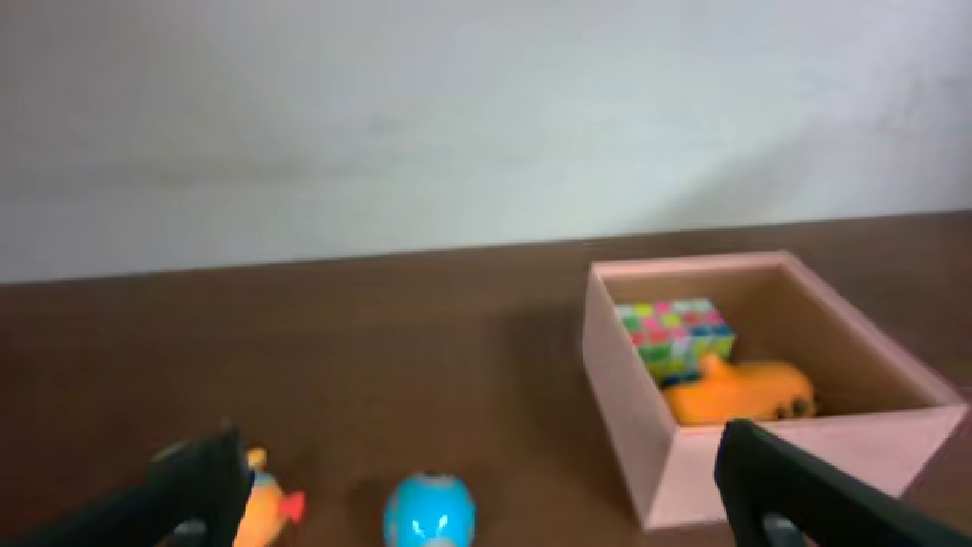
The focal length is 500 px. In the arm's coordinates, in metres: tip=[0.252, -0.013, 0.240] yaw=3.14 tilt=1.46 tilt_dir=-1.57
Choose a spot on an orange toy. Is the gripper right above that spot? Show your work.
Orange toy: pixel (751, 389)
Going straight down, the gripper lands: below the picture
Gap right in the picture ≈ 0.191 m
Gap up in the picture ≈ 0.196 m
Picture right, in the arm's axes = (cos(yaw), sin(yaw)) = (cos(3.14), sin(3.14)) = (-1.000, 0.002)
Picture up, in the arm's axes = (-sin(yaw), cos(yaw)) = (-0.002, -1.000)
Move = gap right · picture right + gap up · picture up = 0.191 · (-1.000, 0.002) + 0.196 · (-0.002, -1.000) = (-0.191, -0.196) m
Target = tip + move = (0.252, -0.013) + (-0.191, -0.196) = (0.061, -0.209) m
Distance to move = √((-0.191)² + (-0.196)²) = 0.274 m
Lined up (within 0.02 m)? 0.274 ≥ 0.02, so no
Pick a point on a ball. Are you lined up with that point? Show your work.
Ball: pixel (430, 509)
Going straight down, the gripper lands: below the picture
Gap right in the picture ≈ -0.036 m
Gap up in the picture ≈ 0.111 m
Picture right, in the arm's axes = (cos(yaw), sin(yaw)) = (cos(3.14), sin(3.14)) = (-1.000, 0.002)
Picture up, in the arm's axes = (-sin(yaw), cos(yaw)) = (-0.002, -1.000)
Move = gap right · picture right + gap up · picture up = -0.036 · (-1.000, 0.002) + 0.111 · (-0.002, -1.000) = (0.036, -0.111) m
Target = tip + move = (0.252, -0.013) + (0.036, -0.111) = (0.288, -0.124) m
Distance to move = √(0.036² + (-0.111)²) = 0.117 m
Lined up (within 0.02 m)? 0.117 ≥ 0.02, so no
